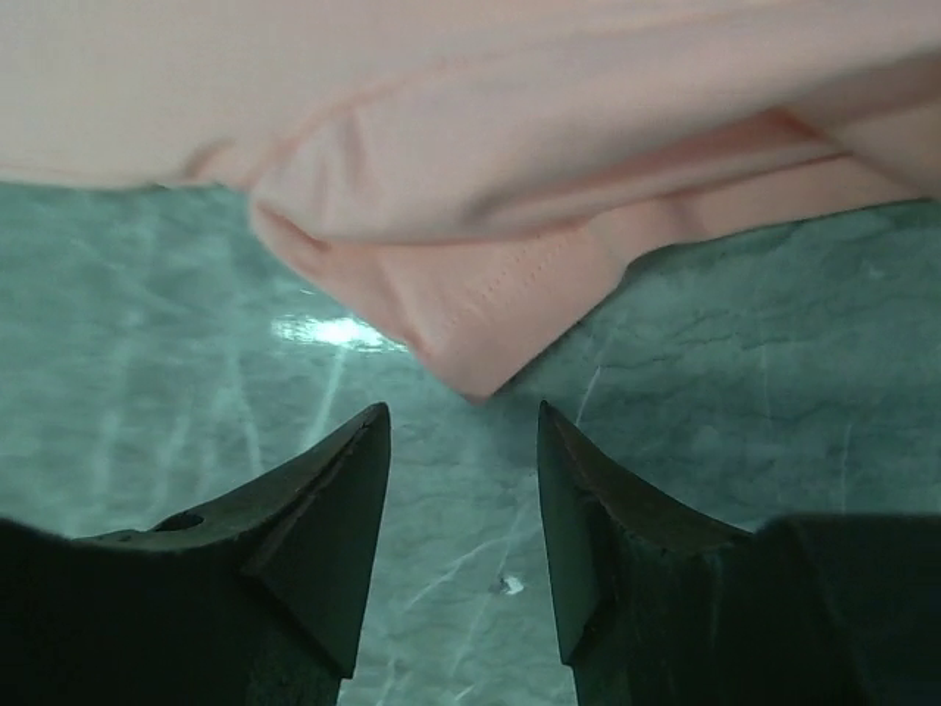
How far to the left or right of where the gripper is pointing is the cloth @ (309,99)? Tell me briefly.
45mm to the left, more or less.
